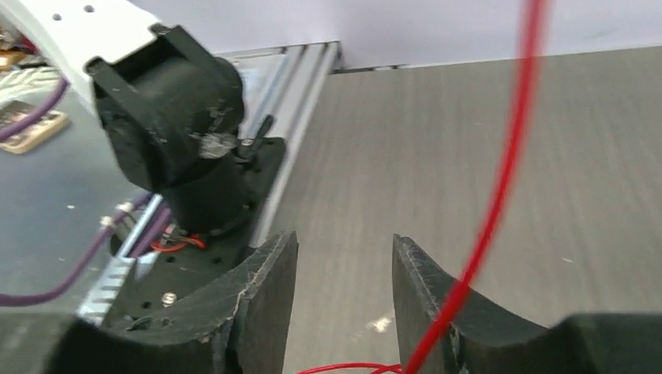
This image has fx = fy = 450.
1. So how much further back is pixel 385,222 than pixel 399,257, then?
22.0 cm
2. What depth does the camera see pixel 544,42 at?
52.9 cm
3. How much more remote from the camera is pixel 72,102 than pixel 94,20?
33.9 cm
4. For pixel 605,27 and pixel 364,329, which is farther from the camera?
pixel 605,27
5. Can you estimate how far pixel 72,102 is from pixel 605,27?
68.1 cm
